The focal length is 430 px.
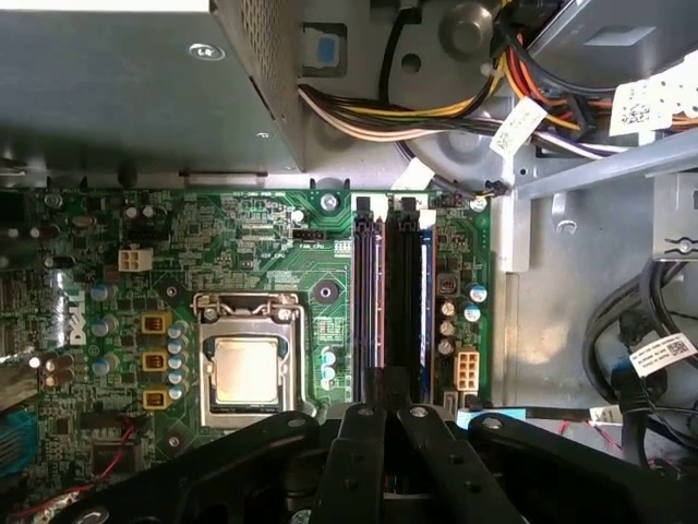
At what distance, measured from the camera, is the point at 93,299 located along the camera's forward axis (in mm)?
209

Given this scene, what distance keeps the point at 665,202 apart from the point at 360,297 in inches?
5.17

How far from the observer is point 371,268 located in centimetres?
20.3

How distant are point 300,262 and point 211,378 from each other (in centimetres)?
7.0

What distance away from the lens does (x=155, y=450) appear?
21.2cm

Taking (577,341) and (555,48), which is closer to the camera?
(555,48)

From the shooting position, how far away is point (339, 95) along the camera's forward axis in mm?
213

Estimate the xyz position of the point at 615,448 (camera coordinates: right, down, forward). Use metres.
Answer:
(0.132, 0.090, 0.212)

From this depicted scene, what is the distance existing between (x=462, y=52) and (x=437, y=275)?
0.374 feet

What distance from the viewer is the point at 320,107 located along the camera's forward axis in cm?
19.3

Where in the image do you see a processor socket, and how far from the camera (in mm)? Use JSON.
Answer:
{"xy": [245, 366], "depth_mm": 206}

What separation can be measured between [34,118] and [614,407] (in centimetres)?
25.5

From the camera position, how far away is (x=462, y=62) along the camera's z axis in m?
0.216

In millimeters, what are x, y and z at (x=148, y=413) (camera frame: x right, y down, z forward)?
(-99, 72, 212)

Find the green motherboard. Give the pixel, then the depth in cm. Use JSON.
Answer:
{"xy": [252, 234], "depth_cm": 20.8}

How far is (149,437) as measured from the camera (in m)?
0.212

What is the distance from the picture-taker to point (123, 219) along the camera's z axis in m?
0.207

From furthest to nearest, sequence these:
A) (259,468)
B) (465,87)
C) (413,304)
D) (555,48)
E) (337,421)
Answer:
(465,87), (413,304), (555,48), (337,421), (259,468)

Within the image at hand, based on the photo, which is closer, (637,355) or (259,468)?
(259,468)
